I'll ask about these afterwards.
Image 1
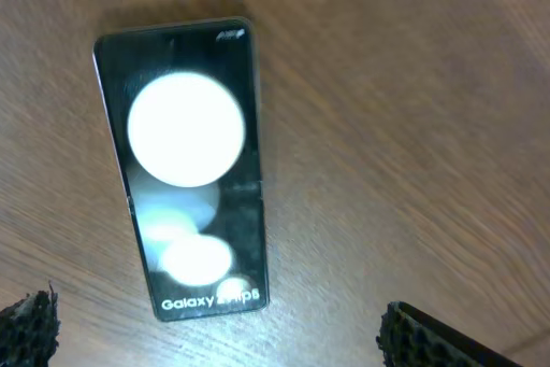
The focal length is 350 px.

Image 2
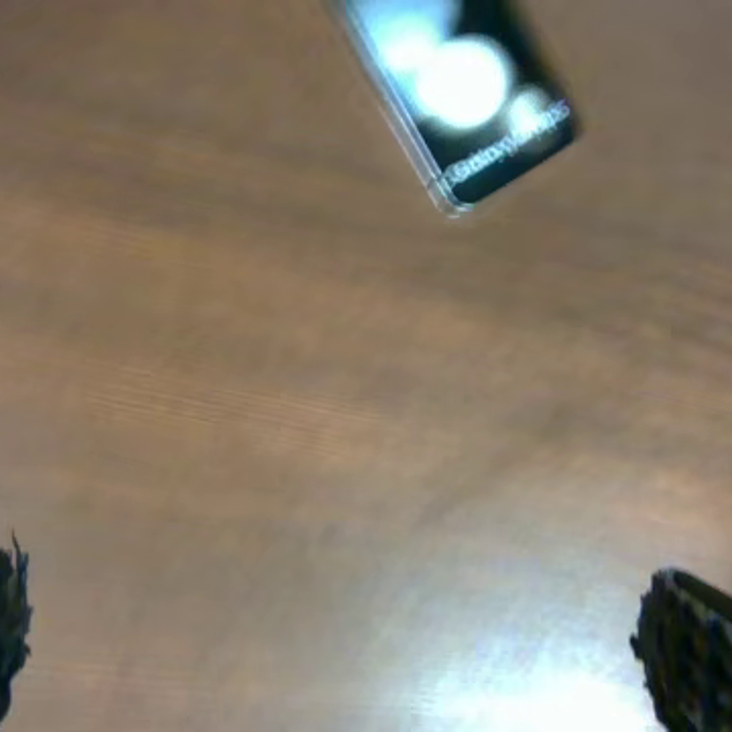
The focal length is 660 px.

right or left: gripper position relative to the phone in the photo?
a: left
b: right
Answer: a
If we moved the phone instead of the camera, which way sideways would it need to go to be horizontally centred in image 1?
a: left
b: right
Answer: b
